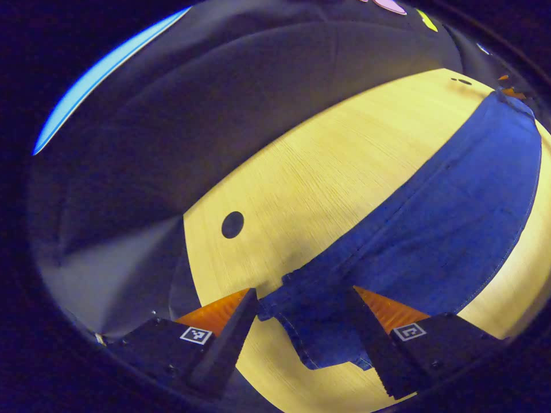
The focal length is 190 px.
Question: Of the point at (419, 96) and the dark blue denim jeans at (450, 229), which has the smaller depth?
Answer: The dark blue denim jeans at (450, 229) is closest.

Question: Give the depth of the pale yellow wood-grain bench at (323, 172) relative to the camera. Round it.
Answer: Approximately 11 inches.

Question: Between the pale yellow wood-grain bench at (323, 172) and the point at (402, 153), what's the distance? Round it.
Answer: The distance is about 5 inches.

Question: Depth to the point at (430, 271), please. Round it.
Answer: Maybe 5 inches.

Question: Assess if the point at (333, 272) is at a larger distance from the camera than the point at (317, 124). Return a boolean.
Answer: false

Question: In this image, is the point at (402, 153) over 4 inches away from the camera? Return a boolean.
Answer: true

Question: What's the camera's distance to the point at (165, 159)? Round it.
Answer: Approximately 10 inches.

